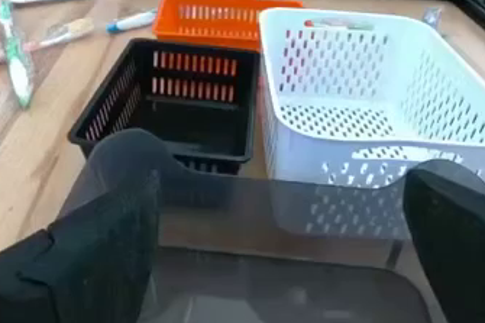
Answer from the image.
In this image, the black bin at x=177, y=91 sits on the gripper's left.
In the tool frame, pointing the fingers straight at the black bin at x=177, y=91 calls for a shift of 63 mm left and 79 mm down.
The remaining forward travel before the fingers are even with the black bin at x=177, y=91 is 301 mm.
